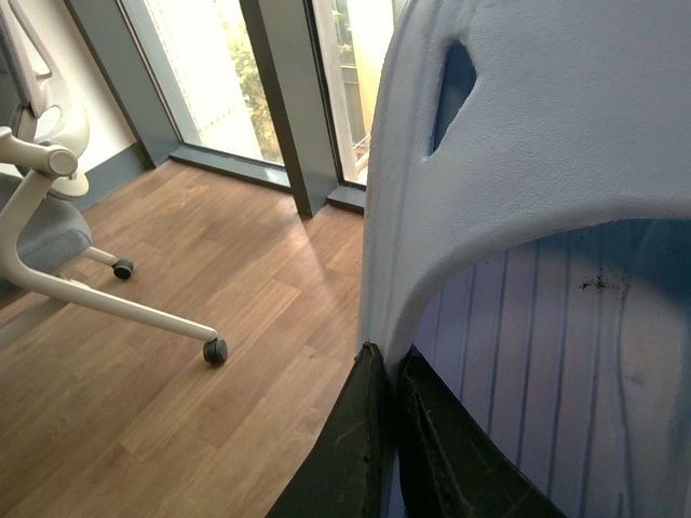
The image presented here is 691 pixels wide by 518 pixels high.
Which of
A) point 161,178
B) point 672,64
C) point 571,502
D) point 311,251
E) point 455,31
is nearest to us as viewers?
point 672,64

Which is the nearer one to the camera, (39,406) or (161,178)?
(39,406)

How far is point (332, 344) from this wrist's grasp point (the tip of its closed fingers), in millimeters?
874

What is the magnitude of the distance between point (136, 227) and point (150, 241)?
0.410 ft

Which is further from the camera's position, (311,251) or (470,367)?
(311,251)

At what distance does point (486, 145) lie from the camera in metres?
0.073

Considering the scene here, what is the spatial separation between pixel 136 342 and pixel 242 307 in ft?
0.900

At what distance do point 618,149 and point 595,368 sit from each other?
0.108 metres

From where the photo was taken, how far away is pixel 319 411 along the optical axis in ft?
2.766

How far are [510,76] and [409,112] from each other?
2.3cm

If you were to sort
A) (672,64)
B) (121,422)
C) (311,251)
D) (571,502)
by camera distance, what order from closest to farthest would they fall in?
(672,64) → (571,502) → (121,422) → (311,251)

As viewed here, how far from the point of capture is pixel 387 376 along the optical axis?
0.275 ft

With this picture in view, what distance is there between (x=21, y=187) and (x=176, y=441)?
0.540 meters

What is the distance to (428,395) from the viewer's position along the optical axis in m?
0.077

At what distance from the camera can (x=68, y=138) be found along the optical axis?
681mm

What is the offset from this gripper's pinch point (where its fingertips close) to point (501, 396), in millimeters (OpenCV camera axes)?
(45, 24, 45)

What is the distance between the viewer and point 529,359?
0.149 m

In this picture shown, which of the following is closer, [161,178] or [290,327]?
[290,327]

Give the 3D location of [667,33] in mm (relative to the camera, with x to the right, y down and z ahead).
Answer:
(47, -34, 63)

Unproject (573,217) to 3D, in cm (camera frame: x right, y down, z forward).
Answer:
(3.4, -0.7, 6.3)

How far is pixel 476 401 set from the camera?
14.5 centimetres

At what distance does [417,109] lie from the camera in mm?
88

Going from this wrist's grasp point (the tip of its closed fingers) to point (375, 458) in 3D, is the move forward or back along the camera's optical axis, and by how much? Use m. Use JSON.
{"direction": "back", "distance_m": 0.037}

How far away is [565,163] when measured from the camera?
0.213ft

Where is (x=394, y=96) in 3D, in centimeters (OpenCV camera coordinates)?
(1.1, -3.8, 9.8)

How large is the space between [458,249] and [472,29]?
1.65 inches

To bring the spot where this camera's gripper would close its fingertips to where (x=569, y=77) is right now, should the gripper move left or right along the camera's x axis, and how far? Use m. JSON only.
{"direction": "right", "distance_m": 0.027}
